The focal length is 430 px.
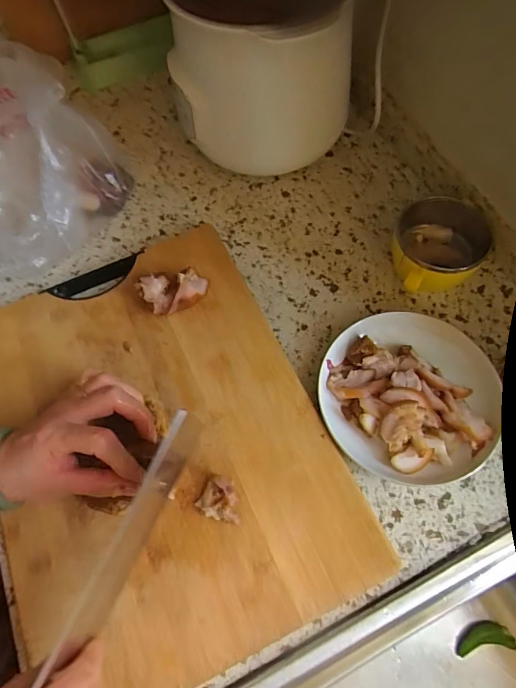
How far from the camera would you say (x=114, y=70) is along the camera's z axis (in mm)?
642

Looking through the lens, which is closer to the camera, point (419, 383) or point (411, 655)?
point (419, 383)

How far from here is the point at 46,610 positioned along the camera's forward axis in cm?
34.1

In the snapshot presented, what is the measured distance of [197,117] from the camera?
49.7cm

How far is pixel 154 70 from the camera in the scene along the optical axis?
2.127 feet

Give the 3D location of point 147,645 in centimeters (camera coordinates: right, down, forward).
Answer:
(-8.4, 23.0, 32.6)

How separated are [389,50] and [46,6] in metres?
0.477

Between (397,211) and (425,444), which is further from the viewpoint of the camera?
(397,211)

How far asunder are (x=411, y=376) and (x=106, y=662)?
341 mm

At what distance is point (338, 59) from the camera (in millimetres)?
408

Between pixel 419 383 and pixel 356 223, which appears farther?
pixel 356 223

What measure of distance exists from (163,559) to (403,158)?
534 millimetres

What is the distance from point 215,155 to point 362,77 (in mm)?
227

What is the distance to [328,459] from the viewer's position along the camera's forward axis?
0.375 metres

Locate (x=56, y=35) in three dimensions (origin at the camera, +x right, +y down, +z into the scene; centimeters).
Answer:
(-29.9, -45.8, 63.3)

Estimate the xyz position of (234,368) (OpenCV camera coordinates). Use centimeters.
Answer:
(-2.3, 2.4, 41.9)

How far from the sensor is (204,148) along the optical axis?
1.744ft

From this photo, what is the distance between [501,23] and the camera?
1.310ft

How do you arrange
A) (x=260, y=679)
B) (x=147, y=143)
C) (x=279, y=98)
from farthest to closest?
(x=147, y=143)
(x=279, y=98)
(x=260, y=679)

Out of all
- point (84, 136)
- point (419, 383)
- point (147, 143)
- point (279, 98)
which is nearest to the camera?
point (419, 383)

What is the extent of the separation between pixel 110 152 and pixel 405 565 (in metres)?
0.549

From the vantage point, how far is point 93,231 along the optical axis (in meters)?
0.526

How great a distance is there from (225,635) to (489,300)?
0.412 meters
